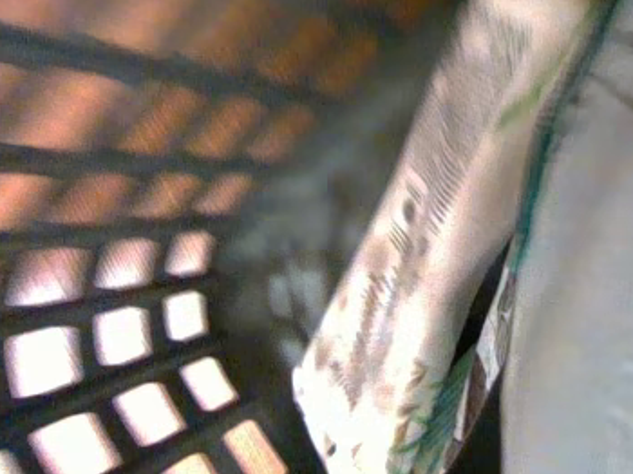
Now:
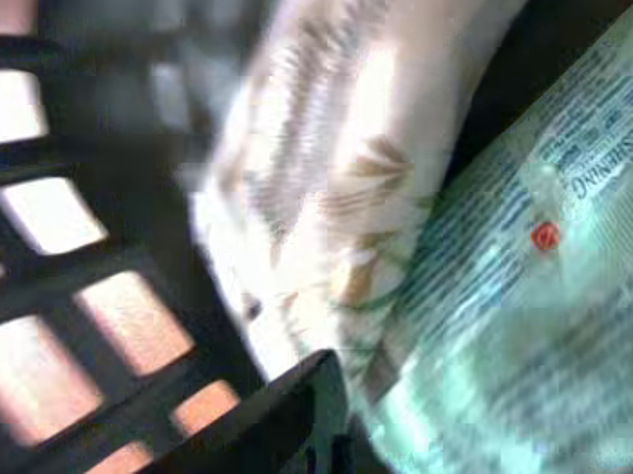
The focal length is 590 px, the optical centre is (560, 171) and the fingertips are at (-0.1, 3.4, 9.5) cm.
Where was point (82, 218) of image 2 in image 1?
[224, 384]
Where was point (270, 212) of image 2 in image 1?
[347, 389]
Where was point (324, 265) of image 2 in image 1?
[380, 425]
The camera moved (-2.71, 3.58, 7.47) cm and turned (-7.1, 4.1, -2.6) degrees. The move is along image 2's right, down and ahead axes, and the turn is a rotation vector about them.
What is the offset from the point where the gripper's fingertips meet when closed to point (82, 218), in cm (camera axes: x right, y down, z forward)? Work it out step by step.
Match in image 1: (224, 384)
Lens distortion: small
Without the rotation = (224, 384) rotated by (7.1, -4.1, 2.6) degrees = (171, 296)
Shift in x = 171 − 82 = 89 px
Pixels from centre = 171 − 560 = -389 px
Depth = (focal length × move right − pixels from centre × move ahead) / shift = (590 × (-2.71) − (-389) × 7.47) / 89 = (-1598.9 − (-2905.83)) / 89 = 1306.93 / 89 = 14.7 cm
Right of the camera ≈ -12.1 cm
Down from the camera ≈ 1.2 cm
From the fingertips = (right, down, depth) − fingertips = (-12.1, 1.2, 14.7) − (-0.1, 3.4, 9.5) = (-12.0, -2.2, 5.2) cm
Is that point where the fingertips would close? no
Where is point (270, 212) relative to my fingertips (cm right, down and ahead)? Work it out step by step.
Match in image 1: (347, 389)
Lens distortion: small
Without the rotation = (347, 389) rotated by (7.1, -4.1, 2.6) degrees = (299, 304)
Shift in y = 304 − 212 = 92 px
Pixels from centre = 304 − 171 = 133 px
Depth = (focal length × move down − pixels from centre × move ahead) / shift = (590 × 3.58 − 133 × 7.47) / 92 = (2112.2 − 993.51) / 92 = 1118.69 / 92 = 12.2 cm
Right of the camera = (x − centre x) × depth / focal length = (270 − 560) × 12.2 / 590 = -6.0 cm
Down from the camera = (y − centre y) × depth / focal length = (212 − 171) × 12.2 / 590 = 0.8 cm
From the fingertips = (right, down, depth) − fingertips = (-6.0, 0.8, 12.2) − (-0.1, 3.4, 9.5) = (-5.9, -2.6, 2.7) cm
Is that point where the fingertips would close? no
